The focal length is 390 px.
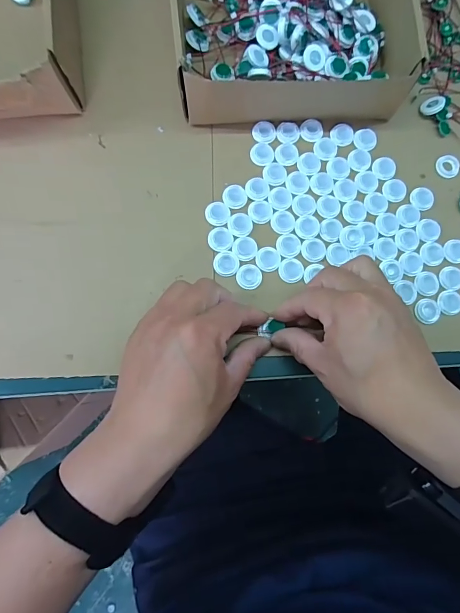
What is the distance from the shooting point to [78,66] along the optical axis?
0.369 meters

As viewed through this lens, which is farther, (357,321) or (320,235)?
(320,235)

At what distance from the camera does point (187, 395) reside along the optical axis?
0.850 ft

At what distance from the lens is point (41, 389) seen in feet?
1.089

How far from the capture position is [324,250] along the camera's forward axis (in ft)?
1.154

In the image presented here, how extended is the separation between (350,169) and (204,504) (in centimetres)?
37.6

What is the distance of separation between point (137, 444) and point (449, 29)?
0.502 metres

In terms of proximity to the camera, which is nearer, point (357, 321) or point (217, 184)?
point (357, 321)

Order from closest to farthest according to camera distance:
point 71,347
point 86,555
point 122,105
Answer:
point 86,555 < point 71,347 < point 122,105

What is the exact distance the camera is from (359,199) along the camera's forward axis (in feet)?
1.196

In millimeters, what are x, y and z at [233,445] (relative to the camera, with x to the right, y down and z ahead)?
(6, 162, 449)

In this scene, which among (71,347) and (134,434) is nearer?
(134,434)

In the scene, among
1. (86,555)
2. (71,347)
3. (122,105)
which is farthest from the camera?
(122,105)

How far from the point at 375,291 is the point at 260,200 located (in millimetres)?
147

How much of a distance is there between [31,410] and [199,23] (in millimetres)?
743

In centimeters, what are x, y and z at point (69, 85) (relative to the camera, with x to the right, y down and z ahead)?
(-13.6, -19.0, 34.1)

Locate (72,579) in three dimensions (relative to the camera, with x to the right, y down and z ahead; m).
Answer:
(-0.096, 0.169, 0.247)

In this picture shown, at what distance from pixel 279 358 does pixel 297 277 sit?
0.245ft

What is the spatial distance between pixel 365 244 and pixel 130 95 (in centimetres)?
26.9

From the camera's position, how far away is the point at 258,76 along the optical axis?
14.19 inches

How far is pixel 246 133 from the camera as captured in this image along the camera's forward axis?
37.6 cm

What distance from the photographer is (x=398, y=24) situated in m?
0.346

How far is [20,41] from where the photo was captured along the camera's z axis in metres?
0.397
